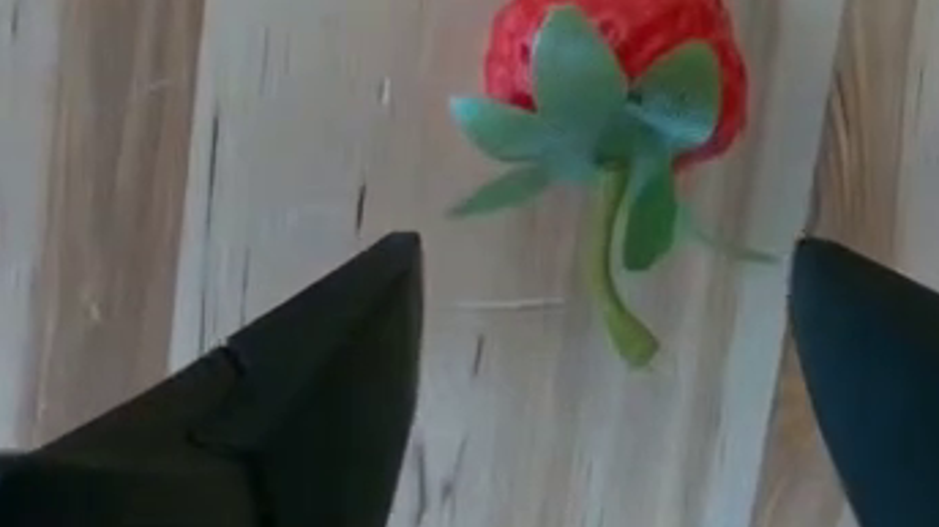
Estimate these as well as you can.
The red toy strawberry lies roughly 27 mm from the fingertips.
